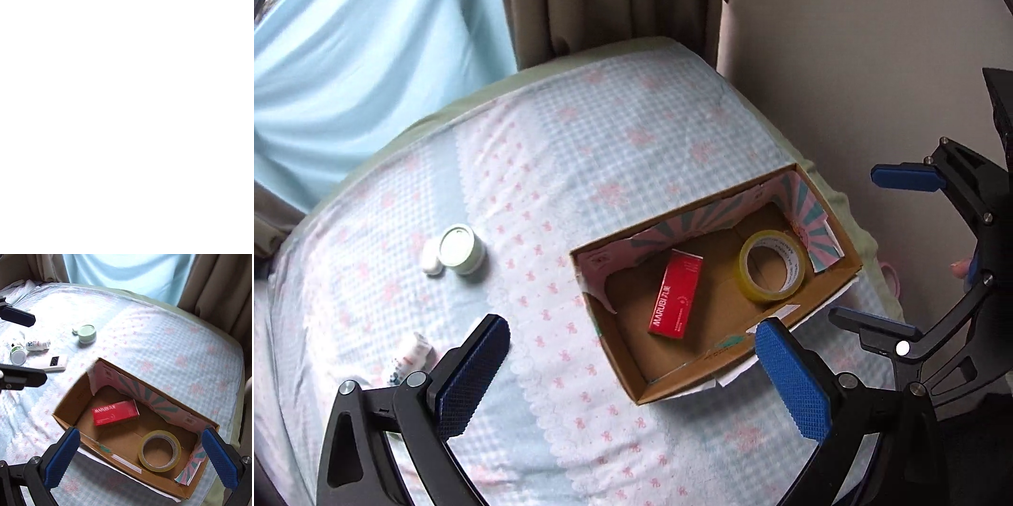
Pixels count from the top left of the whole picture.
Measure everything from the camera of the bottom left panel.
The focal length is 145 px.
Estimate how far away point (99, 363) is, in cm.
32.4
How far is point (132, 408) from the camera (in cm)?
33.1
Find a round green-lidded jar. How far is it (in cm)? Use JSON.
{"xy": [86, 333], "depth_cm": 44.7}
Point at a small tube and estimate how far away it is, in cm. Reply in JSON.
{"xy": [37, 345], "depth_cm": 41.8}
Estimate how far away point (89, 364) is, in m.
0.432
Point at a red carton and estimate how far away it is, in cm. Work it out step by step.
Pixel: (115, 413)
Endpoints: (93, 417), (137, 407)
Span in the image = √((137 − 93)² + (417 − 407)²) = 45 px
Physical span ≈ 10.4 cm
Depth = focal length × physical span / span in the image = 145 × 10.4 / 45 = 33.5 cm
